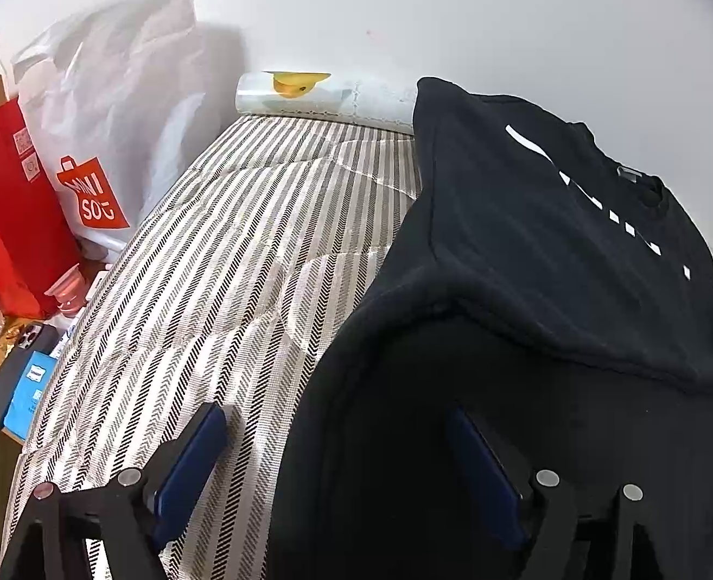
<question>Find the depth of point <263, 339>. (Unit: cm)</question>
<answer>13.4 cm.</answer>
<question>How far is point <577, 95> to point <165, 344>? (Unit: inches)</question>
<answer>18.4 in.</answer>
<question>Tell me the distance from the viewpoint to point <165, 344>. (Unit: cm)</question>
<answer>12.6 cm.</answer>
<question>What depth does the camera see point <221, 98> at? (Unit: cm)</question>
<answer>30.1 cm.</answer>
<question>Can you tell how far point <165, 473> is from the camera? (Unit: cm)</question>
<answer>6.4 cm.</answer>
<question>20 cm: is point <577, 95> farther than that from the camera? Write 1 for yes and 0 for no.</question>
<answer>1</answer>
